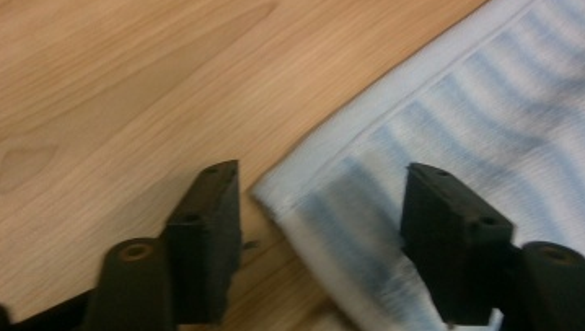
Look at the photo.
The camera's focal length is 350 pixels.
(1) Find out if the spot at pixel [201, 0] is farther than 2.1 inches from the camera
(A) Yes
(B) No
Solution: (A)
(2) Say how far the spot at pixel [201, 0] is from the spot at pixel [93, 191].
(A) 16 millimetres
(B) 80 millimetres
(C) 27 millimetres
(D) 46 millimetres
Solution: (B)
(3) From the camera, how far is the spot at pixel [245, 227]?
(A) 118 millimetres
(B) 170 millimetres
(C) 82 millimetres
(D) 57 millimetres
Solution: (A)
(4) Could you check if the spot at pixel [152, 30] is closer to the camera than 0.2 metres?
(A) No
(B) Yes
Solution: (B)
